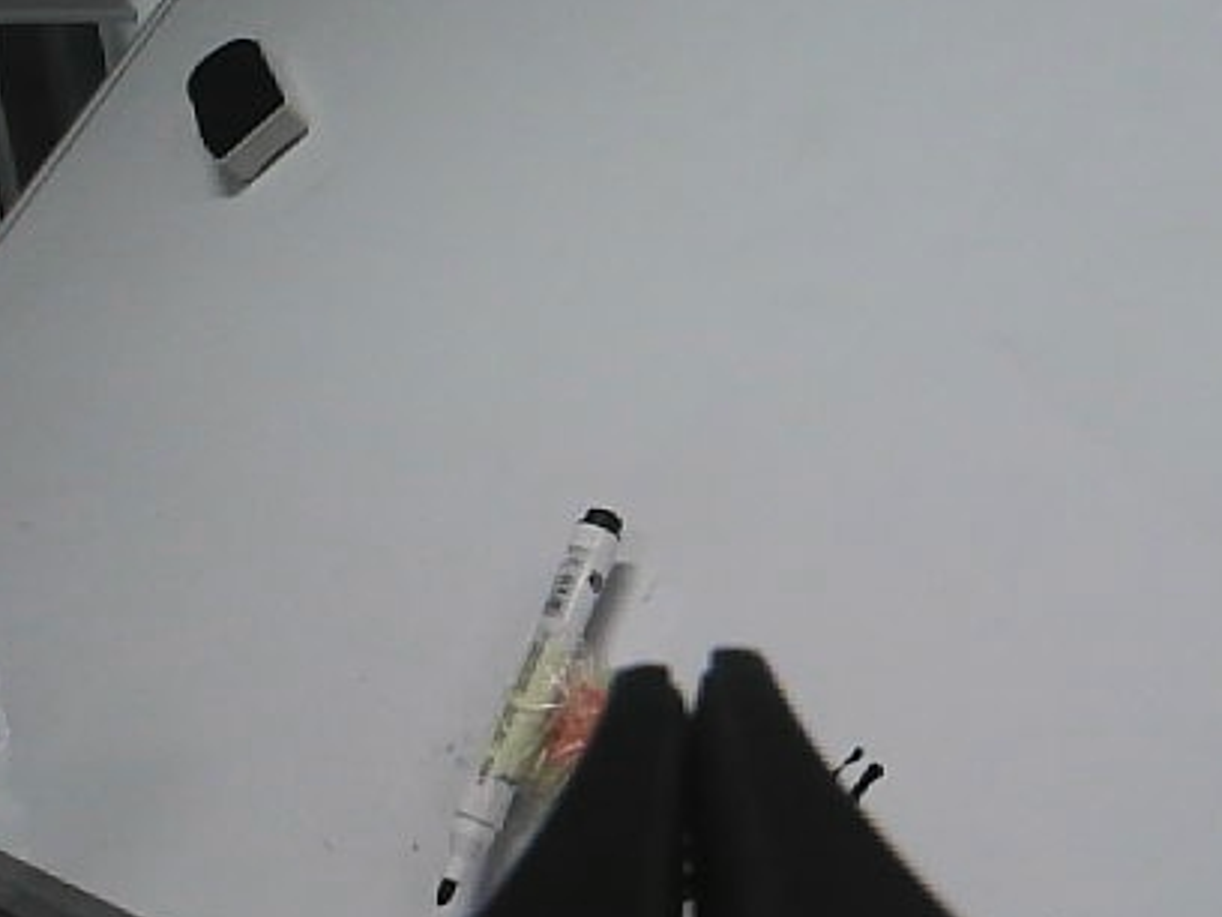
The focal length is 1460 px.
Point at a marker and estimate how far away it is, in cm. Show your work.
Position in the image: (585, 564)
Endpoints: (445, 903), (610, 513)
Apparent size = sqrt((610 - 445)**2 + (903 - 513)**2) = 423 px
Real size ~ 12.8 cm
Distance from the camera = focal length * real size / apparent size = 1460 * 12.8 / 423 = 44.2 cm
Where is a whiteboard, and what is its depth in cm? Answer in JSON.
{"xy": [1004, 160], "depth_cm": 50.7}
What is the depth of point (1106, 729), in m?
0.372
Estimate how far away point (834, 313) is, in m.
0.511
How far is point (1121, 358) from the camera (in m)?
0.434
